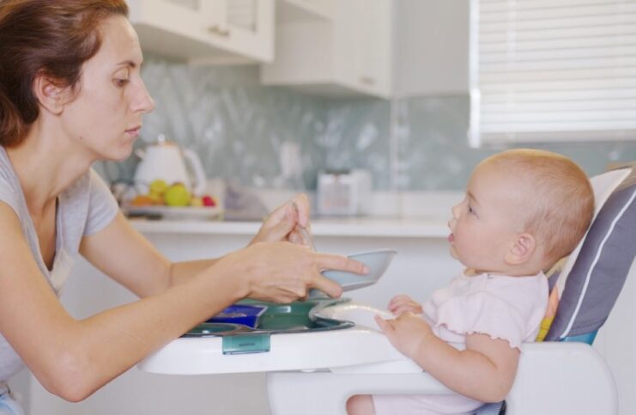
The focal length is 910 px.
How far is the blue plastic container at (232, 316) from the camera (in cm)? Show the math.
Endpoints: (206, 321), (267, 307)
True size ≈ 9.0 cm
Apparent size = √((267 − 206)² + (321 − 307)²) = 63 px
Depth = focal length × true size ÷ apparent size = 910 × 9.0 ÷ 63 = 130.0 cm
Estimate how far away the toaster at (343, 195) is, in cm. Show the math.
Endpoints: (316, 192), (371, 192)
True size ≈ 23.9 cm
Apparent size = 371 − 316 = 55 px
Depth = focal length × true size ÷ apparent size = 910 × 23.9 ÷ 55 = 395.4 cm
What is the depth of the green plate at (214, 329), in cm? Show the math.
Endpoints: (187, 332), (253, 330)
True size ≈ 8.6 cm
Apparent size = √((253 − 187)² + (332 − 330)²) = 66 px
Depth = focal length × true size ÷ apparent size = 910 × 8.6 ÷ 66 = 118.6 cm
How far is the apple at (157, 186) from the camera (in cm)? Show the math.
Endpoints: (149, 186), (168, 186)
True size ≈ 5.4 cm
Apparent size = 168 − 149 = 19 px
Depth = focal length × true size ÷ apparent size = 910 × 5.4 ÷ 19 = 258.6 cm
